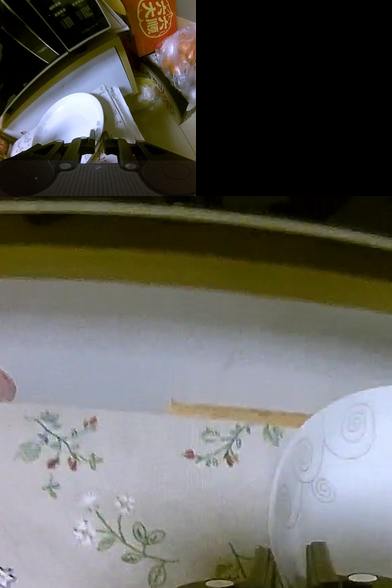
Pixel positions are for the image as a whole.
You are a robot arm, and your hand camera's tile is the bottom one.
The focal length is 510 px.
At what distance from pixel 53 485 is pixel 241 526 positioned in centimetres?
8.4

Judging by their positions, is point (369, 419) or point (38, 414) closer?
point (369, 419)

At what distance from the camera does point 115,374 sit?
10.34 inches

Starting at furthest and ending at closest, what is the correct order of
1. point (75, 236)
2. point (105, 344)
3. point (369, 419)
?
point (105, 344), point (75, 236), point (369, 419)

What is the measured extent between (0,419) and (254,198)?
15.8cm

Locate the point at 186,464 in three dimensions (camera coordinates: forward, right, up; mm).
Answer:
(229, -5, -33)

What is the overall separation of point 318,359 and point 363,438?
62 millimetres

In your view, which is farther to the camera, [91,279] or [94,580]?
[91,279]

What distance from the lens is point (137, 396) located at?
0.270 meters

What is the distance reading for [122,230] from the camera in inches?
8.91

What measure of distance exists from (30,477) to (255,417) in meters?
0.114

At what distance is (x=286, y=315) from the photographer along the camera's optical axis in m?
0.236

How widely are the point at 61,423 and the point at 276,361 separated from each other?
0.109 meters

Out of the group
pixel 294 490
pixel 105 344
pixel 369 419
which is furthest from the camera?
pixel 105 344

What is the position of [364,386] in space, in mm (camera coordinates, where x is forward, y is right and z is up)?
(255, 87, 4)

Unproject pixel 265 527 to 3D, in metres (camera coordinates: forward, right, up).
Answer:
(0.208, 0.028, -0.057)

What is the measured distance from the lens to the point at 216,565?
19.4 centimetres

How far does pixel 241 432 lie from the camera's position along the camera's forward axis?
24.5 cm

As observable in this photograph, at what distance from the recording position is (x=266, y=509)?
21.4 cm

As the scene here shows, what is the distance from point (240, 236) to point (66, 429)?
120mm

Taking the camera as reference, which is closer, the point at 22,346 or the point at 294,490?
the point at 294,490

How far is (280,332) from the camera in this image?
0.242 meters

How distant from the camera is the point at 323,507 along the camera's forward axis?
18.4cm
